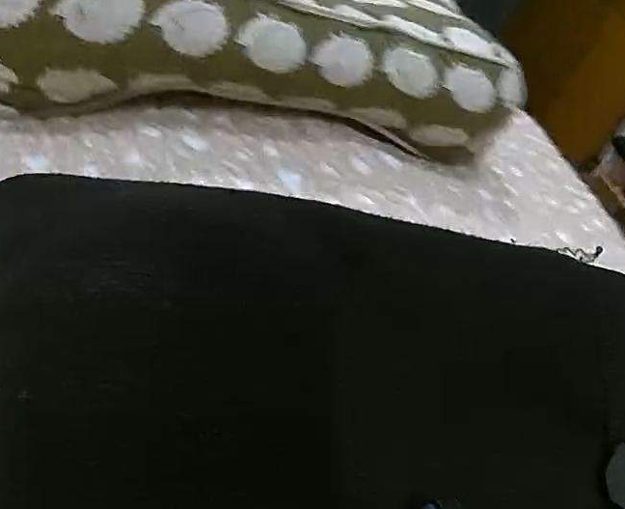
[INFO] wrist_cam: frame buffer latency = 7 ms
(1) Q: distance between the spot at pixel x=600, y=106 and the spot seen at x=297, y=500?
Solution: 2878 mm
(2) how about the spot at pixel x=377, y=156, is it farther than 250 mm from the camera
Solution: yes
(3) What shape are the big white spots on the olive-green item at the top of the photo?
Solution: Round, like dots
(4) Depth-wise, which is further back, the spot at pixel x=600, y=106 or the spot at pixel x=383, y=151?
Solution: the spot at pixel x=600, y=106
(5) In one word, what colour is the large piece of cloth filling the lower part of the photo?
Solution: Black
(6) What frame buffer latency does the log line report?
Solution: 7 ms
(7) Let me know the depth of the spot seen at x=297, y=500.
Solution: 92 mm
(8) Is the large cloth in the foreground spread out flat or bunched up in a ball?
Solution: Spread out flat
